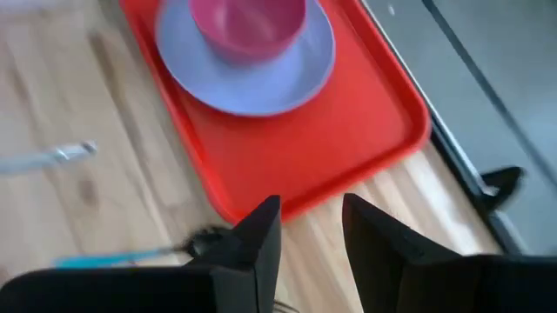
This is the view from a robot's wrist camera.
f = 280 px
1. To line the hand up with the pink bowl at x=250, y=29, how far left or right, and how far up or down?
left 59 millimeters, up 87 millimeters
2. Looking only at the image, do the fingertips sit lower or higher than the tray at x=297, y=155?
lower
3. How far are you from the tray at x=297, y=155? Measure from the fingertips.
290 millimeters
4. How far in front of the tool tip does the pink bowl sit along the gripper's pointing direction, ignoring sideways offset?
356 millimeters
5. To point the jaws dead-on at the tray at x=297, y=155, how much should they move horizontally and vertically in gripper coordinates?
right 9 millimeters, down 81 millimeters
